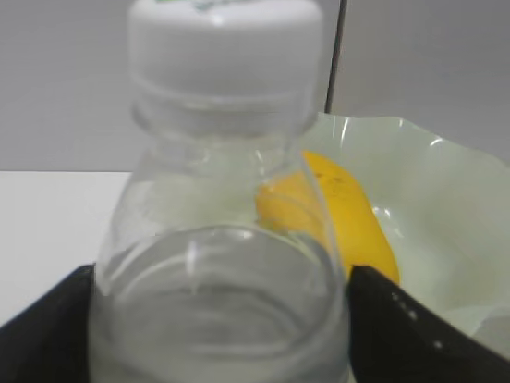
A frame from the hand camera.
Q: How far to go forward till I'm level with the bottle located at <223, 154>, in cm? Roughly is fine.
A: 23 centimeters.
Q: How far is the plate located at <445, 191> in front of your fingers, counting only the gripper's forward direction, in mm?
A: 170 millimeters along the approach axis.
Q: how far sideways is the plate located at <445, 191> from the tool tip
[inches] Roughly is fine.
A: Close to 6 inches to the right.
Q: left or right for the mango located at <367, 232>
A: I'm going with right.
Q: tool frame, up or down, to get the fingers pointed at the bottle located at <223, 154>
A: It's down.
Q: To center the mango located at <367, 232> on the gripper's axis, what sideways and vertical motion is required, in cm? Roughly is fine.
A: It's 7 centimeters to the right and 3 centimeters down.
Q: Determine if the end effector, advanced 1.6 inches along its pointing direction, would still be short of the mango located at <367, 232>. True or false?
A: True
